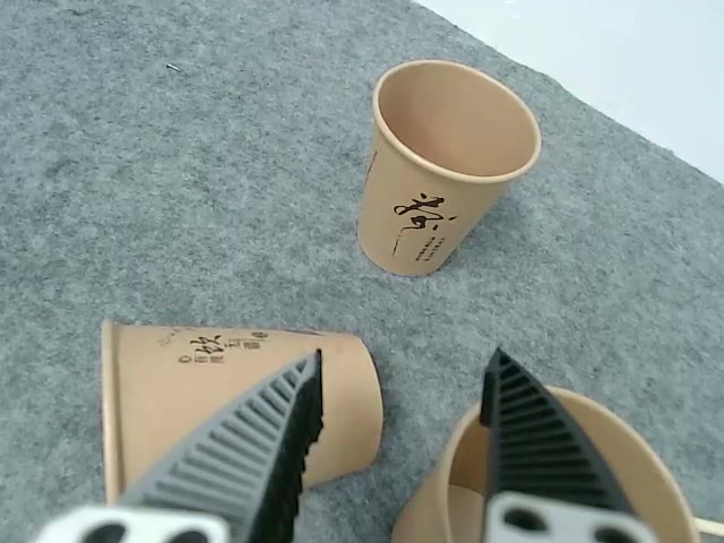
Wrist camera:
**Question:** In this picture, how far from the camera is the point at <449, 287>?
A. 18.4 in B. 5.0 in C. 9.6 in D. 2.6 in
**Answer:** C.

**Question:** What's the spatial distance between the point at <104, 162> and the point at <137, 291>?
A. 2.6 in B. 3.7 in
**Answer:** A.

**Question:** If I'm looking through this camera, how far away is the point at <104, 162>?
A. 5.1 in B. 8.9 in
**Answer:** B.

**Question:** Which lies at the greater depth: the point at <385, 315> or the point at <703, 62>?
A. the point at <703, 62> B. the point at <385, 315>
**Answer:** A.

